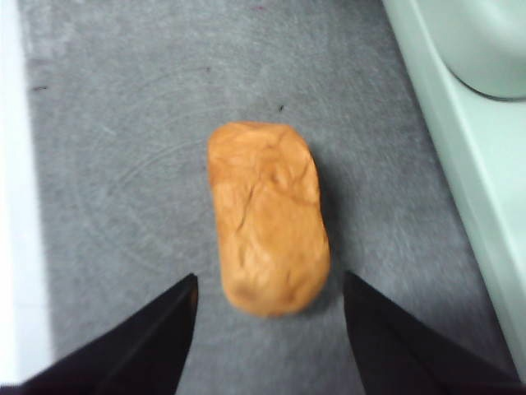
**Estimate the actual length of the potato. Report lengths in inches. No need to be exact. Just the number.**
3

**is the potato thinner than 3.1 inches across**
yes

